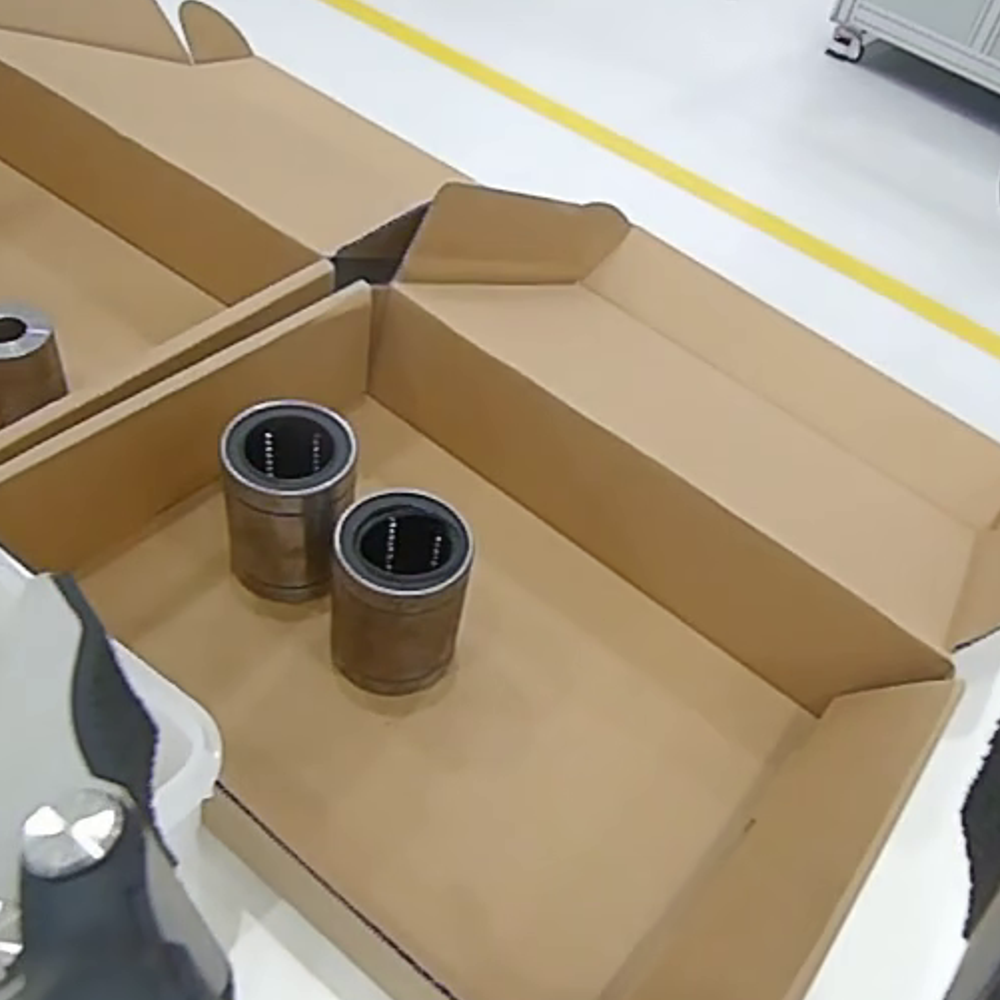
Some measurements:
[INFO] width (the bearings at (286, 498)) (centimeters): 5
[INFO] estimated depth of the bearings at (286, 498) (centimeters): 37
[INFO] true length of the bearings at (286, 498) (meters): 0.09
